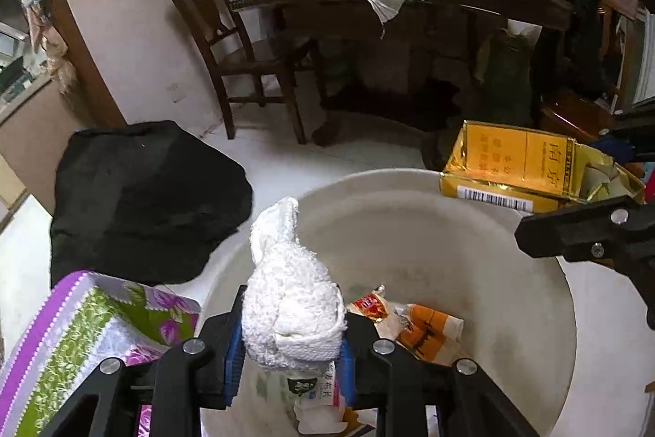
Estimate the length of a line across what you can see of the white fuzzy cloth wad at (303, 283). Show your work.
Real size ≈ 3.2 cm
Edges: (248, 281), (336, 285)
Size in pixels = √((336 − 248)² + (285 − 281)²) = 88 px
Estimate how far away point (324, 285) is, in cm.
9.3
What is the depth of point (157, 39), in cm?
104.8
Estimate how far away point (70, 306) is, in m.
0.258
